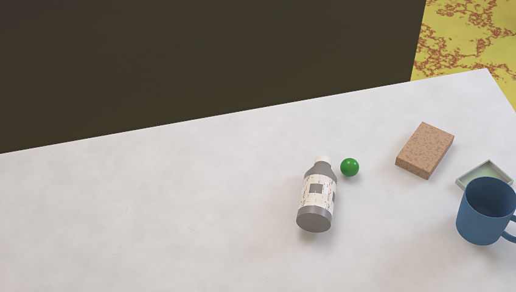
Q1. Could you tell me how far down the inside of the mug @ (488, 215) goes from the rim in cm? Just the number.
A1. 7.9

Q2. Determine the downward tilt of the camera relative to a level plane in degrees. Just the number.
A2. 50

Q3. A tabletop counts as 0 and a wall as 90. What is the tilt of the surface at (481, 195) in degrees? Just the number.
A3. 88

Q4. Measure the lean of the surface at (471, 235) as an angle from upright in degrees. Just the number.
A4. 3

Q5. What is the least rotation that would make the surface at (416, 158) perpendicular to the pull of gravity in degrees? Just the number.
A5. 0

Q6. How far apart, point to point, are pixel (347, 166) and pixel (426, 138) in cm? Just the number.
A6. 16.2

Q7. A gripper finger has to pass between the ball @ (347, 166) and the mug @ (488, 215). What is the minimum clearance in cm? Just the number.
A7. 17.7

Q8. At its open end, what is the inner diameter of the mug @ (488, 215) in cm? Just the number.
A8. 7.6

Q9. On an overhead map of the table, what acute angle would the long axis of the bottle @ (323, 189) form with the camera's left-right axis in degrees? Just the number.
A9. 79

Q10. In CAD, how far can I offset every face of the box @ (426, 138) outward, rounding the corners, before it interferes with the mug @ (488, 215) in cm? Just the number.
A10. 7.8

